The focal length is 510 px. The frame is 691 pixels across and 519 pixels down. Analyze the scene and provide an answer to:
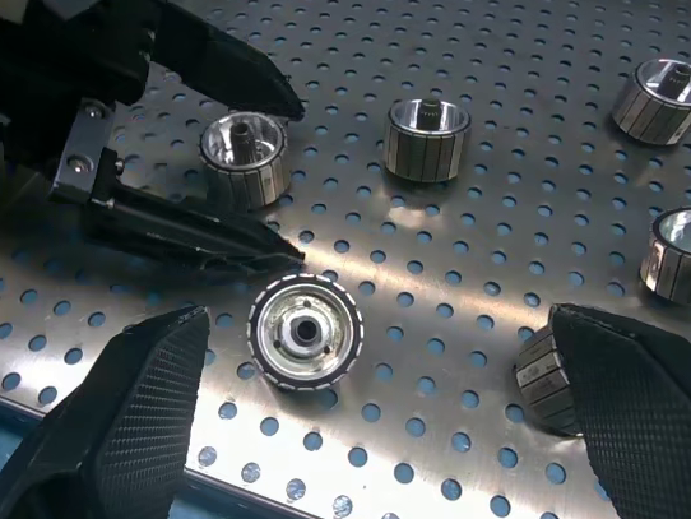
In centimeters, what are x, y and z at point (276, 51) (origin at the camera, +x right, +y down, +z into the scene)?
(-4.0, -12.0, 28.9)

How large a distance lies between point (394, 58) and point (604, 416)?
250 mm

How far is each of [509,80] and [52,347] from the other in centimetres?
26.1

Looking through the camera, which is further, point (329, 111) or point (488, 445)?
point (329, 111)

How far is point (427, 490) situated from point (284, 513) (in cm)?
4.9

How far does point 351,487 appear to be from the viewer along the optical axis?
0.528 ft

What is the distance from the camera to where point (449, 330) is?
0.195 m

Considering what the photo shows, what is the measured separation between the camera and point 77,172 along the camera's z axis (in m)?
0.149

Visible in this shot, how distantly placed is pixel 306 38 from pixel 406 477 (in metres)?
0.245

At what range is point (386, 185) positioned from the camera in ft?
0.775

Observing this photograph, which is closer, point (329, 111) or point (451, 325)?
point (451, 325)

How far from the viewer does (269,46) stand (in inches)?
11.46

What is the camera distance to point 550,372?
167 millimetres

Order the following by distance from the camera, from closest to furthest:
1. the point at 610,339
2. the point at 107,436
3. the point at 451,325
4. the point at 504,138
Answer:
the point at 107,436, the point at 610,339, the point at 451,325, the point at 504,138

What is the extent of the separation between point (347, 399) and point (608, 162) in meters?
0.180

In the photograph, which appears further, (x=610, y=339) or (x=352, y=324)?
(x=352, y=324)

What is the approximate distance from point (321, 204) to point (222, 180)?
0.151 feet

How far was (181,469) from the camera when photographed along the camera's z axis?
85 millimetres

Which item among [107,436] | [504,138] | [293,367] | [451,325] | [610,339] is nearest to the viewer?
[107,436]

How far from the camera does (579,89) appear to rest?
285 millimetres

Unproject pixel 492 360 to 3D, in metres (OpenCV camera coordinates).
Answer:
(0.055, 0.037, 0.189)

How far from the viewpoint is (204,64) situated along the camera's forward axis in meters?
0.224

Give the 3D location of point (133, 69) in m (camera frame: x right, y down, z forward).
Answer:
(-0.065, -0.059, 0.152)
